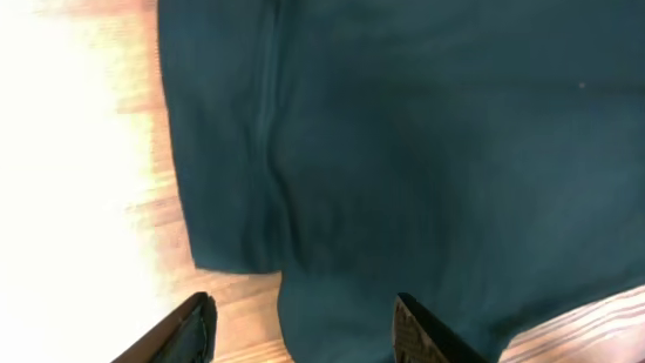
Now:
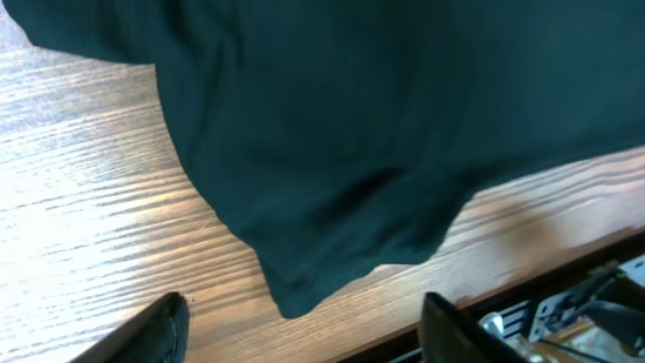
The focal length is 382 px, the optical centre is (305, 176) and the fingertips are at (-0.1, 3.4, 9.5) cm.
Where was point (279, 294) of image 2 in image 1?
out of view
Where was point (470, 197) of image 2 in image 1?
[507, 343]
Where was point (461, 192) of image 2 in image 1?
[498, 339]
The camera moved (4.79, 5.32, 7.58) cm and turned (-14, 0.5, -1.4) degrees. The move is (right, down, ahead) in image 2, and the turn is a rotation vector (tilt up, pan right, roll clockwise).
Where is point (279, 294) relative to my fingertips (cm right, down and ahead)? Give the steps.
In image 1: out of view, so can't triangulate
Depth ≈ 26.8 cm
Right of the camera = (x - centre x) · depth / focal length = (279 - 305) · 26.8 / 382 = -1.8 cm
Down from the camera = (y - centre y) · depth / focal length = (294 - 176) · 26.8 / 382 = 8.3 cm
From the fingertips = (right, down, depth) - fingertips = (-1.8, 8.3, 26.8) - (-0.1, 3.4, 9.5) = (-1.7, 4.9, 17.3) cm
Is that point where the fingertips would close? no
